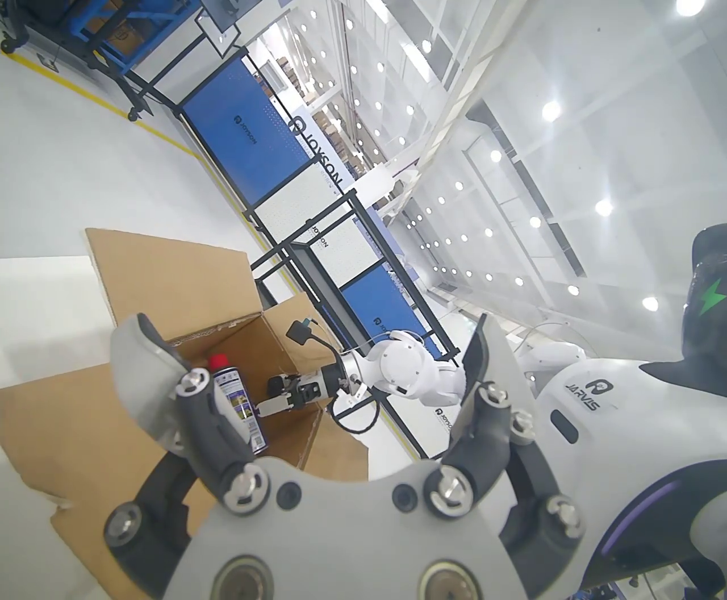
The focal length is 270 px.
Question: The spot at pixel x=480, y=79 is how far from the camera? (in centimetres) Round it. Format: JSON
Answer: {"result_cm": 429}

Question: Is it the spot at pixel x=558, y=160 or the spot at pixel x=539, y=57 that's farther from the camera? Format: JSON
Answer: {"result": "spot at pixel x=558, y=160"}

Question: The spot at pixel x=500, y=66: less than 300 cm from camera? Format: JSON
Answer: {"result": false}

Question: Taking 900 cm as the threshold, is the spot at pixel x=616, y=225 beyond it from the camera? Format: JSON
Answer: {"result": false}

